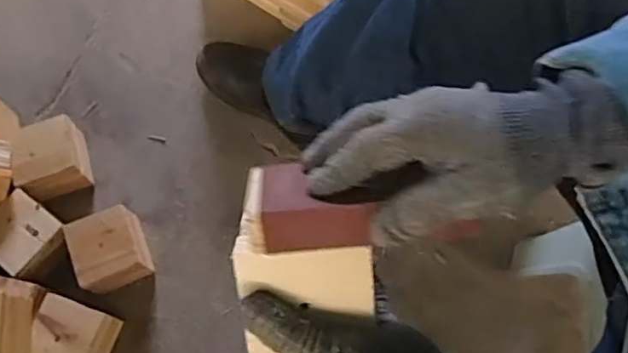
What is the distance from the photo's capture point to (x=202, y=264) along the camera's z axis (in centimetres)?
90.2

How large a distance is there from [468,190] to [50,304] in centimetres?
67.0

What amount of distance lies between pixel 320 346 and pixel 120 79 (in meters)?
0.763

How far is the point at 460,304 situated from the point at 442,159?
0.582m

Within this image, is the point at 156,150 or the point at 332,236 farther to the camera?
the point at 156,150

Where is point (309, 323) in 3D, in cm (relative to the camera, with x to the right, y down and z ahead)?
(-0.3, 10.0, 41.1)

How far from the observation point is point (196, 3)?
1.092m

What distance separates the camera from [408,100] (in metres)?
0.381

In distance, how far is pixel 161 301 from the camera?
2.877 ft

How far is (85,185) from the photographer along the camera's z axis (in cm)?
92.9

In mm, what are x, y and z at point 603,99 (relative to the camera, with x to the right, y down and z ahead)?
(163, -44, 343)

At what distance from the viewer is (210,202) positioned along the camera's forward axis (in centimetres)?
94.5

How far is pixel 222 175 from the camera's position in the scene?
95.7 centimetres

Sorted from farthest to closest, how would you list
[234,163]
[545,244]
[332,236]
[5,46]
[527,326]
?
[5,46], [234,163], [527,326], [545,244], [332,236]

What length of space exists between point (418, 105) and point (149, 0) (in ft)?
2.800

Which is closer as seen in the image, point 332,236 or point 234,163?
point 332,236

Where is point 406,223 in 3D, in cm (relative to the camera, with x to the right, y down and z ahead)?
(5.5, 2.8, 36.0)

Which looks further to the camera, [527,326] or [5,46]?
[5,46]

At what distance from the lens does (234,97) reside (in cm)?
93.6

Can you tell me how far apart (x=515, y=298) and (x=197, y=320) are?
18.07 inches

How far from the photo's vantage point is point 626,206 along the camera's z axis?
1.345 feet

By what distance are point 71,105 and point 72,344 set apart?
0.409m

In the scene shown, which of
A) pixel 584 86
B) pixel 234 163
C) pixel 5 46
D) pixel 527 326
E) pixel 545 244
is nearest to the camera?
pixel 584 86
